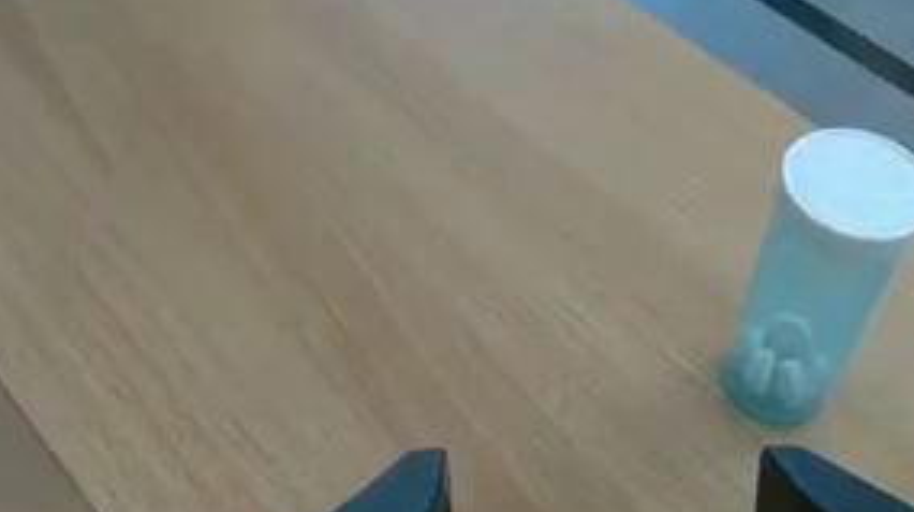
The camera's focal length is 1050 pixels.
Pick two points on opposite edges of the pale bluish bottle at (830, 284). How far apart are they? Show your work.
Actual size ≈ 2.4 cm
Endpoints: (760, 245), (875, 310)
Size in the image = √((875 - 760)² + (310 - 245)²) = 132 px
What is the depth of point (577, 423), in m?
0.214
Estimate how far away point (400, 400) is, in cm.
21.5
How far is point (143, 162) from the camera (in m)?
0.252
